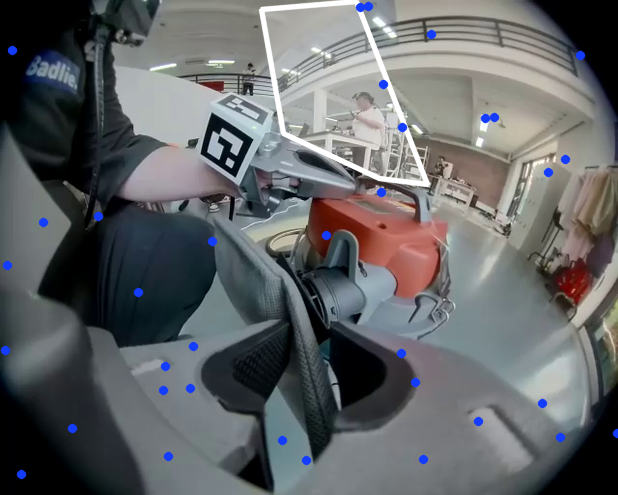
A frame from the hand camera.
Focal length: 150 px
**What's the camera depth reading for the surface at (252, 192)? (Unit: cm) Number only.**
15.8

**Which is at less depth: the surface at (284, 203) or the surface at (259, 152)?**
surface at (259, 152)

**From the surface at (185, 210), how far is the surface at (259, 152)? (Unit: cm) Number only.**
209.4

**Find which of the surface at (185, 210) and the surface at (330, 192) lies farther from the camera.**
surface at (185, 210)

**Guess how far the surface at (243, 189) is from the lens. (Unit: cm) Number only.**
15.5

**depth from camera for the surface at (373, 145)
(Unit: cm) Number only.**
166.0

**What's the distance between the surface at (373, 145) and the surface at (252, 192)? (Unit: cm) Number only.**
222.5

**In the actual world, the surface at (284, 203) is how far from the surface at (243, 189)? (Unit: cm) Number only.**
151.2

